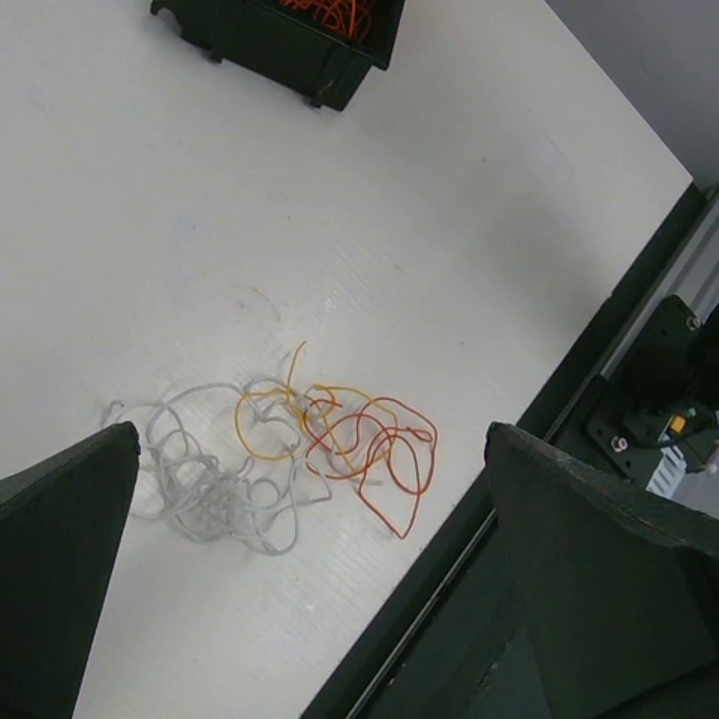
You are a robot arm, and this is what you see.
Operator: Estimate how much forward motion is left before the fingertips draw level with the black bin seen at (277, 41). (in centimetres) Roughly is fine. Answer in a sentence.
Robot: The approach-axis offset between the TCP and the black bin seen at (277, 41) is 39 centimetres.
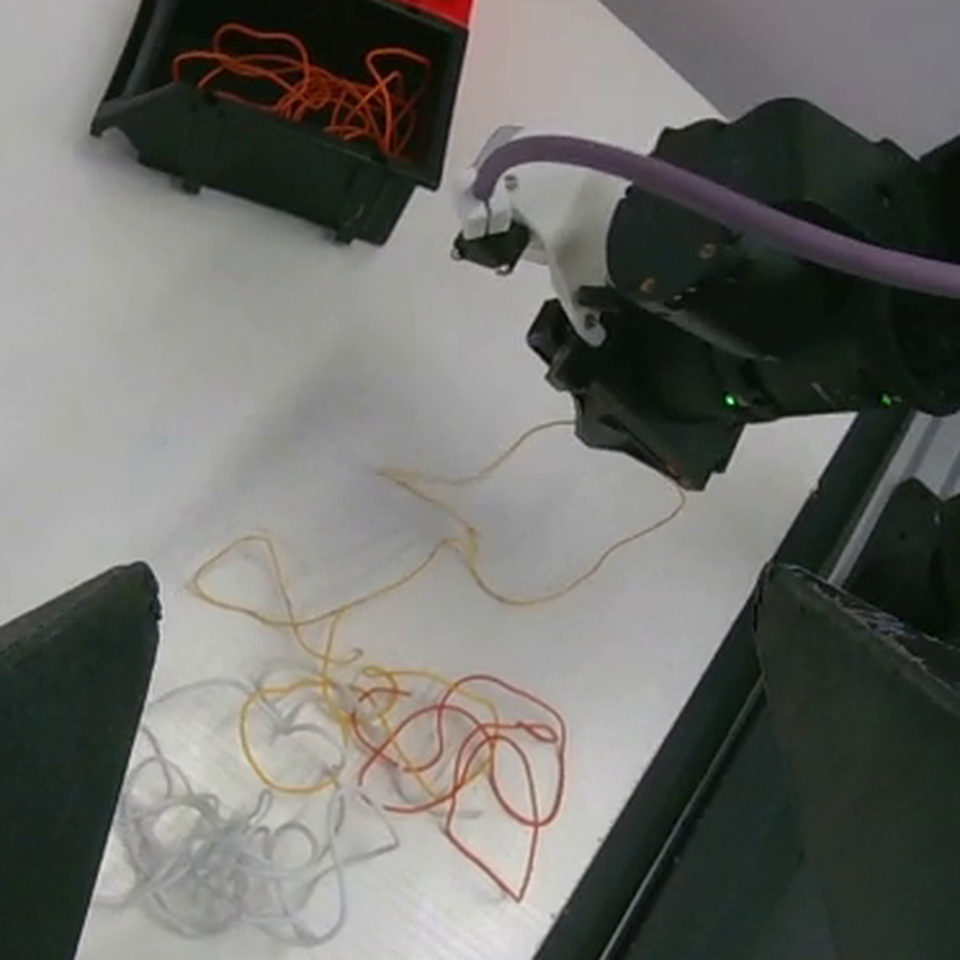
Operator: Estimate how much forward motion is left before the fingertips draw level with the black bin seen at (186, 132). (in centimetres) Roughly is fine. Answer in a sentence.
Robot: The approach-axis offset between the TCP and the black bin seen at (186, 132) is 38 centimetres.
